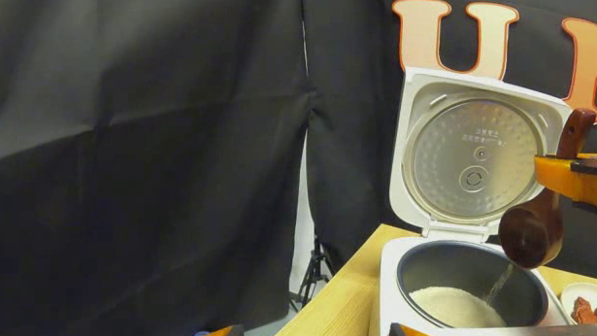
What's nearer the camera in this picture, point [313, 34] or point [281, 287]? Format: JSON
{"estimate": "point [313, 34]"}
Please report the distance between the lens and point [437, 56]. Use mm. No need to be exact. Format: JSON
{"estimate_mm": 714}
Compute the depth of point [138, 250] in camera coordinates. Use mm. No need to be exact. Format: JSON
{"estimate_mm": 567}
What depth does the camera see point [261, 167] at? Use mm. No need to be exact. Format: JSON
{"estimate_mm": 873}
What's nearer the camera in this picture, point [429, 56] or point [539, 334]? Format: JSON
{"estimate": "point [539, 334]"}
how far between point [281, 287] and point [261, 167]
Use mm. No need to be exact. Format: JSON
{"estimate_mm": 581}
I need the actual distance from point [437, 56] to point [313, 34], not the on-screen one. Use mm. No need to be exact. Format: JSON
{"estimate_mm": 391}
